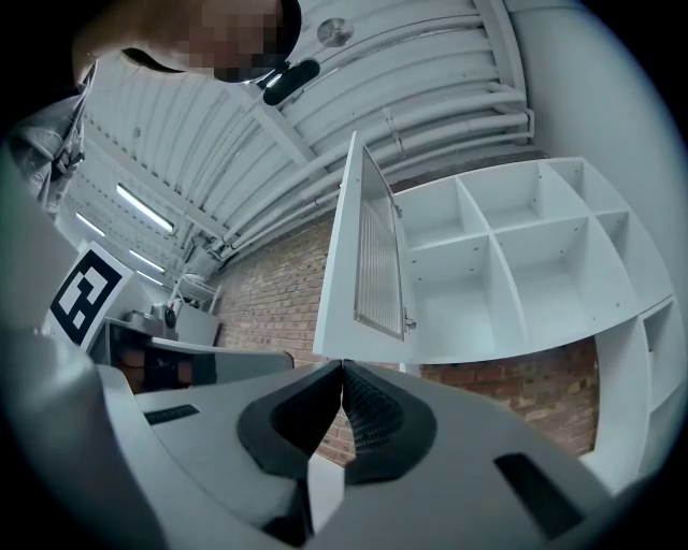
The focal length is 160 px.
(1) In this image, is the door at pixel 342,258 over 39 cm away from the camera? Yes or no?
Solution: No
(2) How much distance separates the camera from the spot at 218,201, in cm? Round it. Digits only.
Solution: 182
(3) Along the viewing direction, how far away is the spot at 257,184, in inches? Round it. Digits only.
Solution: 64
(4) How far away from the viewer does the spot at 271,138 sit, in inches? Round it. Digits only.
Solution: 46
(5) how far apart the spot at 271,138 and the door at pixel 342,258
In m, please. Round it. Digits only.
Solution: 1.77
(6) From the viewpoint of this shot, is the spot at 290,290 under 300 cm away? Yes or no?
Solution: Yes
